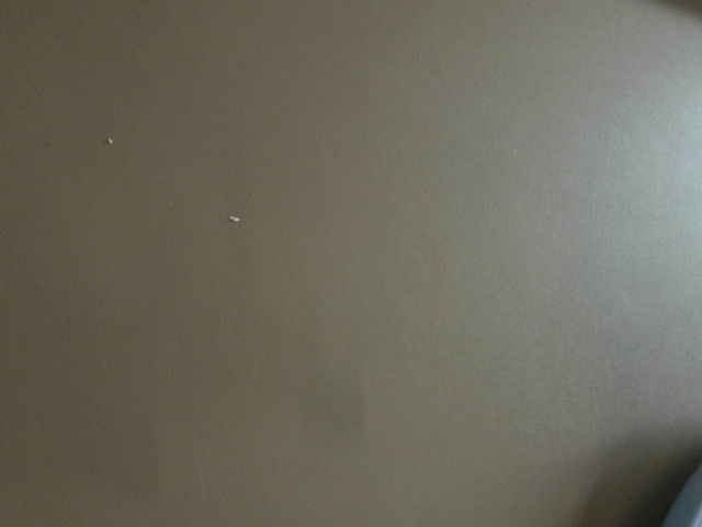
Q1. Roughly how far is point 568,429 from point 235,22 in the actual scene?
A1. 23.6 cm.

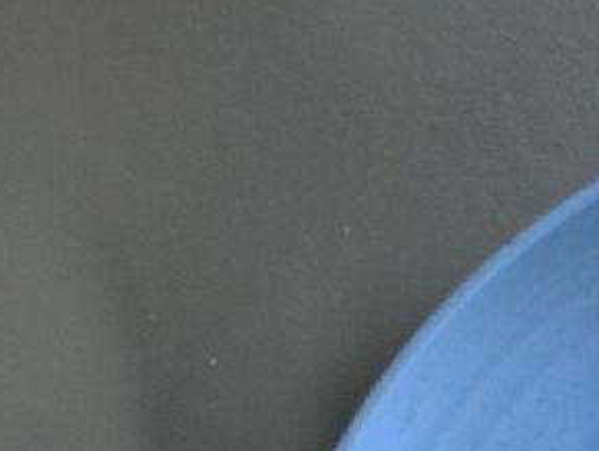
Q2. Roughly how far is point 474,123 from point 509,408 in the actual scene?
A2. 5.6 cm.

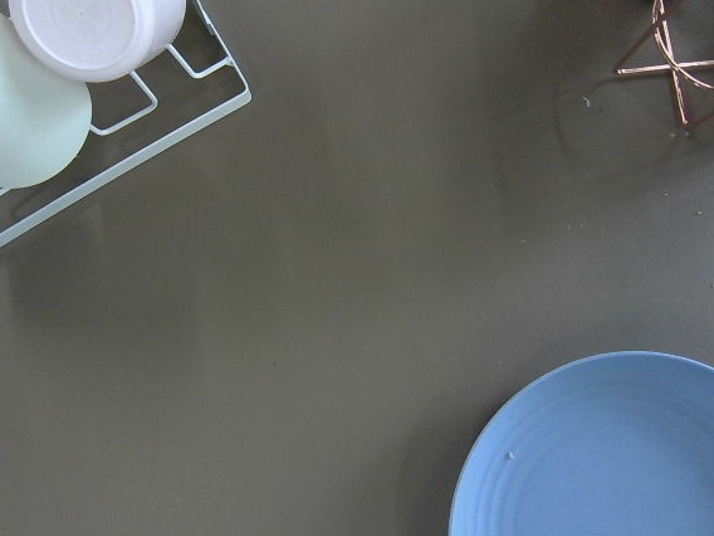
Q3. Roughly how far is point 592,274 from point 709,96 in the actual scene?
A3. 15.2 cm.

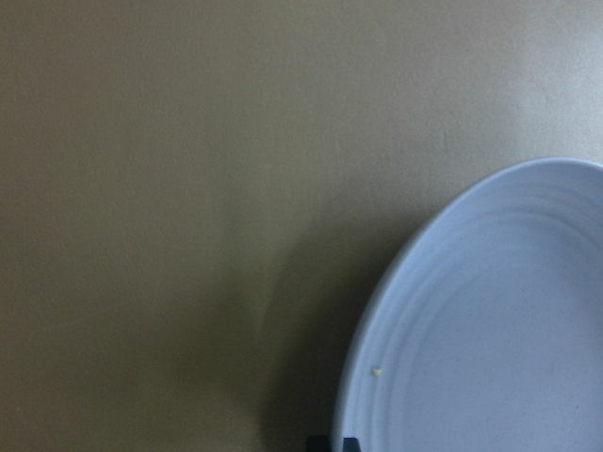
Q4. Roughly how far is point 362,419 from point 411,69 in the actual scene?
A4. 15.0 cm.

